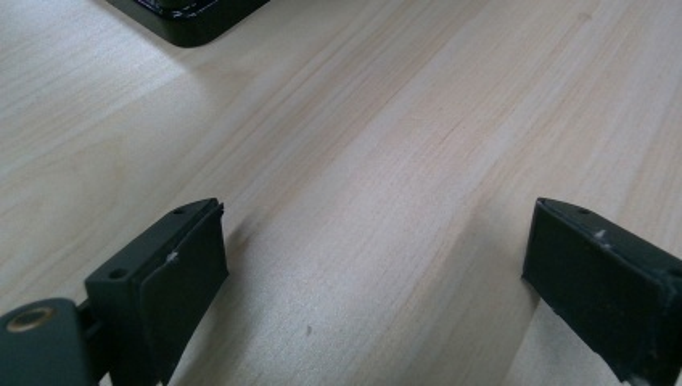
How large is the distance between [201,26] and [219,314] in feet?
0.363

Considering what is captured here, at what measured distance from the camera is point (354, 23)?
150mm

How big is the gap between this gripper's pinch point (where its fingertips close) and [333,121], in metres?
0.037

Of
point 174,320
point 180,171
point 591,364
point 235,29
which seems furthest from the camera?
point 235,29

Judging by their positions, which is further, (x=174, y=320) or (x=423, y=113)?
(x=423, y=113)

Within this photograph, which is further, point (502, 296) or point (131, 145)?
point (131, 145)

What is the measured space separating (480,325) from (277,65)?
0.379 ft

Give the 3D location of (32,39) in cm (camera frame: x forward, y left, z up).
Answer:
(14.4, 12.8, 6.4)

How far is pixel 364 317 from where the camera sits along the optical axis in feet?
0.312

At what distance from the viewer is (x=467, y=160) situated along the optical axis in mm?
118

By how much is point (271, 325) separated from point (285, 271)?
0.015m

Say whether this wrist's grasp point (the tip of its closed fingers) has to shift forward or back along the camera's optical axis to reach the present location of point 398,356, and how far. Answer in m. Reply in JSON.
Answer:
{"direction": "back", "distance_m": 0.023}

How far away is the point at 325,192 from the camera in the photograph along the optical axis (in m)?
0.113

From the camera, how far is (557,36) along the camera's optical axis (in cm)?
14.7

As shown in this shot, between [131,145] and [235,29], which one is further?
[235,29]

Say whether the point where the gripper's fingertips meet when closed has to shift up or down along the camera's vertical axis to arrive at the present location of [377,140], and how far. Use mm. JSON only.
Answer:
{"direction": "up", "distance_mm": 26}

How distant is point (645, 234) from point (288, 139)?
0.384ft

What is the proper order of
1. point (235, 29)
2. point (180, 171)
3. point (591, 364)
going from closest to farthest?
point (591, 364), point (180, 171), point (235, 29)

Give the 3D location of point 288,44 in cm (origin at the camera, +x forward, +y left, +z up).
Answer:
(14.4, 2.2, 6.2)

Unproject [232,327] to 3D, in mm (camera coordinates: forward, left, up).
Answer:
(94, 29, -36)

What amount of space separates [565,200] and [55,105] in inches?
7.17

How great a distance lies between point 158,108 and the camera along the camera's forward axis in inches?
5.04

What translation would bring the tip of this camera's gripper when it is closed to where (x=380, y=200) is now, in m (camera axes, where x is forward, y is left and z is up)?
(-0.002, -0.003, 0.005)

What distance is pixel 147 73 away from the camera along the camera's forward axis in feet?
0.446

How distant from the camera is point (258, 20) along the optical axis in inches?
5.93

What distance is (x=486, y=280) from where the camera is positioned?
10.0 centimetres

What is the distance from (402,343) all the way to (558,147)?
0.086 meters
